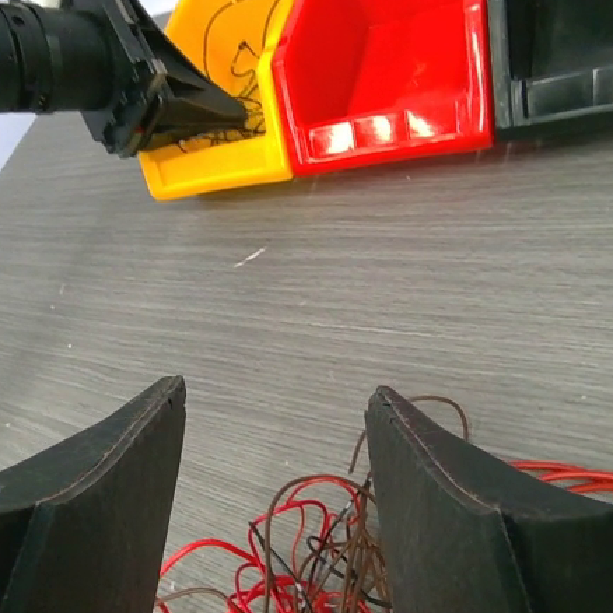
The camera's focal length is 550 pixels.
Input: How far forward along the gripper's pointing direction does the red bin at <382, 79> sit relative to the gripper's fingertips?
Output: Roughly 30.1 centimeters
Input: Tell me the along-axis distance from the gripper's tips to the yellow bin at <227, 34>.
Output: Roughly 38.4 centimeters
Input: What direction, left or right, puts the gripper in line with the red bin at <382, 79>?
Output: Right
